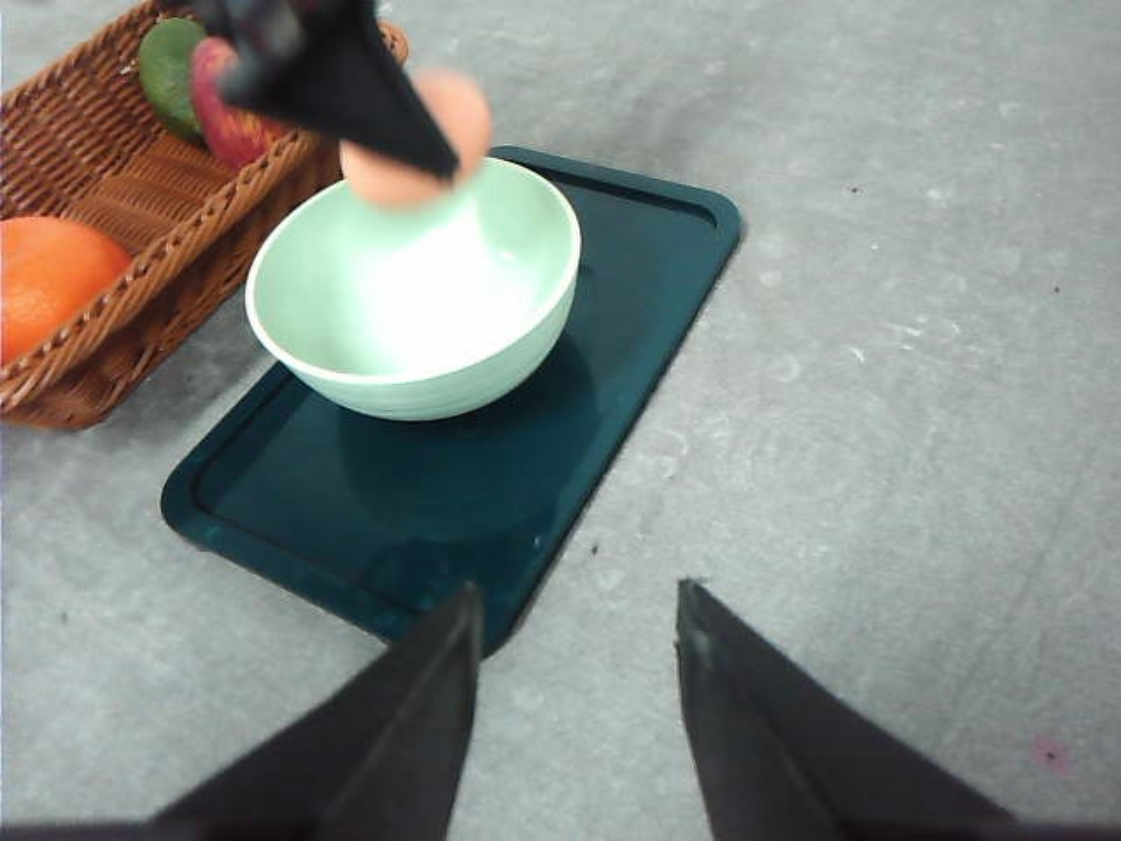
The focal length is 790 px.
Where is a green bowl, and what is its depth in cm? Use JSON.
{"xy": [410, 314], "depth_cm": 36.5}
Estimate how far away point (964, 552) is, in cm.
28.5
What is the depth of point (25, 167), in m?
0.424
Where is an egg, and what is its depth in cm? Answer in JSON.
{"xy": [387, 183], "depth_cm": 28.9}
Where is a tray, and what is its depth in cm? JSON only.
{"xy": [368, 515], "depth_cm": 31.5}
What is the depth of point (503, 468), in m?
0.322
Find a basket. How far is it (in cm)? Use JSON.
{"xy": [88, 153], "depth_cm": 45.4}
